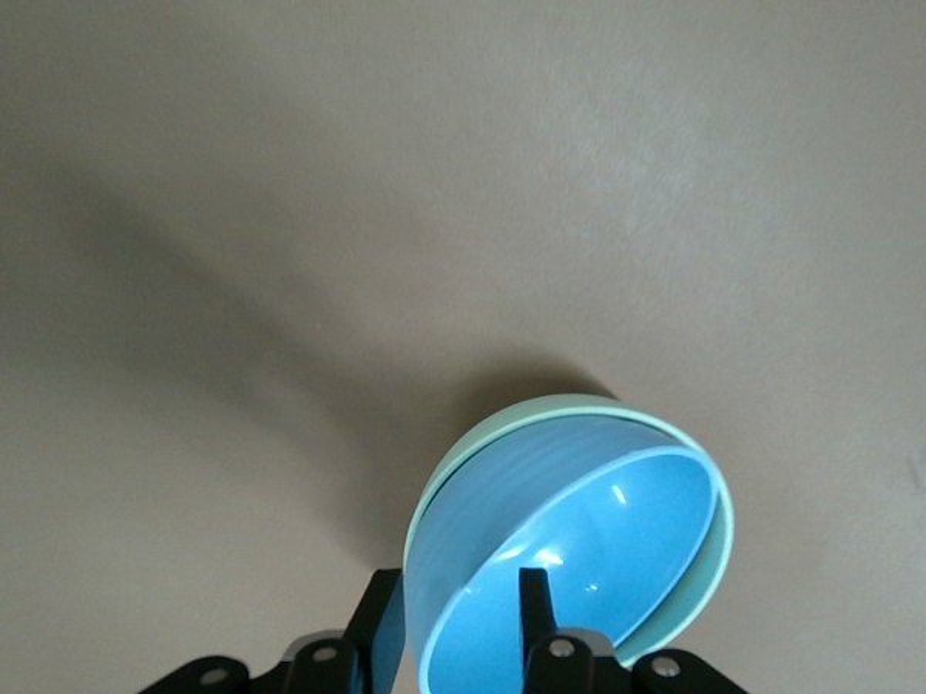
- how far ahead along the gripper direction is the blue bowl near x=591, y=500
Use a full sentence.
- Only counting the approach direction, the blue bowl near x=591, y=500 is forward of the fingertip plane by 11.0 cm.
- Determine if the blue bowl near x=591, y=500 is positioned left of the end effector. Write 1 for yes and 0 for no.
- 0
